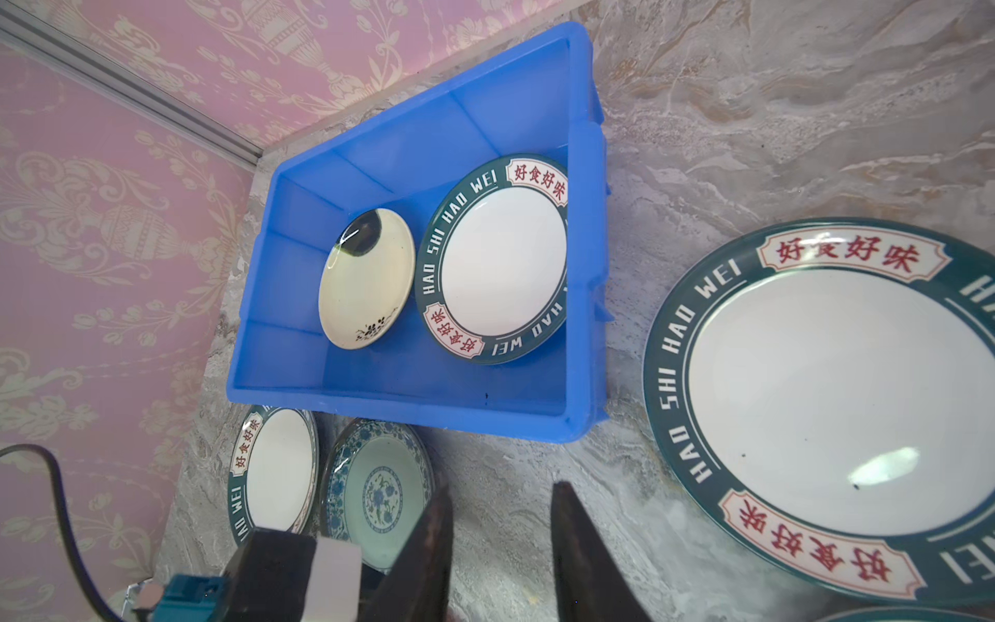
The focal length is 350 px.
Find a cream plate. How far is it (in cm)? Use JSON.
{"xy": [364, 288], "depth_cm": 40.5}
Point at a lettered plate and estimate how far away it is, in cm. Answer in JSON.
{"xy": [820, 359], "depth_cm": 20.1}
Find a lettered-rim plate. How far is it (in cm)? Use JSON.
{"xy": [240, 514], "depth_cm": 42.6}
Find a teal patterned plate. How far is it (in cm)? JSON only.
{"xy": [378, 486], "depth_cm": 34.2}
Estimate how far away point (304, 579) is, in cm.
13.2
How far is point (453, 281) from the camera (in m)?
0.34
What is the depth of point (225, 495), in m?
0.48
